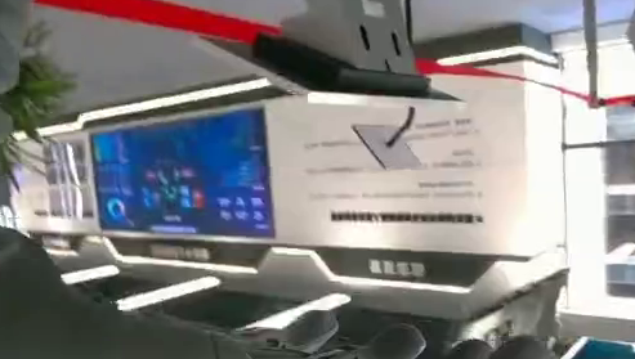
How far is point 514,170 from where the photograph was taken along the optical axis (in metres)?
5.329

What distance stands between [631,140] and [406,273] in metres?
2.718

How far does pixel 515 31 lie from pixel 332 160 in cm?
262.5

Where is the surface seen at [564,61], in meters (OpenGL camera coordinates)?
(2.584, 1.241, -5.654)

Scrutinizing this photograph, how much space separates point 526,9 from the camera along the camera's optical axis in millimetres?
4743

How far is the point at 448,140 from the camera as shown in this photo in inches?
229.58

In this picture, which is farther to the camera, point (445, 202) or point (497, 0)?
point (445, 202)

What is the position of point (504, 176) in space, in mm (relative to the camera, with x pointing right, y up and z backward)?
(1863, 27, -5397)

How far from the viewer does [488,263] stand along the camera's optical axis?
543.3 centimetres

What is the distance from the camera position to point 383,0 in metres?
1.111

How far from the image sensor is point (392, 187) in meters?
6.309

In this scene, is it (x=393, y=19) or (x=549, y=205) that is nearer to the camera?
(x=393, y=19)

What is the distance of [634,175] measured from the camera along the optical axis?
17.181ft

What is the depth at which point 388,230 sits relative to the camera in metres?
6.353

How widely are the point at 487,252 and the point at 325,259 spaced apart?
2.191m

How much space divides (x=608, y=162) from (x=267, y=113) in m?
4.131

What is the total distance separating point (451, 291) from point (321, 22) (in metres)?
4.961

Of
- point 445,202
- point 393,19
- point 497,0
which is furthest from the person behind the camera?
point 445,202

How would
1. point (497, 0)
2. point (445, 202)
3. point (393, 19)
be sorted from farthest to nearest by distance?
point (445, 202)
point (497, 0)
point (393, 19)

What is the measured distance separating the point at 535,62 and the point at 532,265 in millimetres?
2012

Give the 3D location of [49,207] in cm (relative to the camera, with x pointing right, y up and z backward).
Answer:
(-364.8, -41.0, -808.9)

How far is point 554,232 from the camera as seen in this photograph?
5465mm
